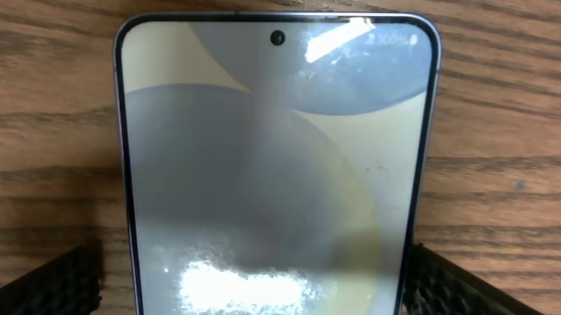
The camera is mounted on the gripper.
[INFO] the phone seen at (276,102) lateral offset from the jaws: right 0.9 cm
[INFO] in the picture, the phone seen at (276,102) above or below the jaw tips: above
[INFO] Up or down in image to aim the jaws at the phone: up
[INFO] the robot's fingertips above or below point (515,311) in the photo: above
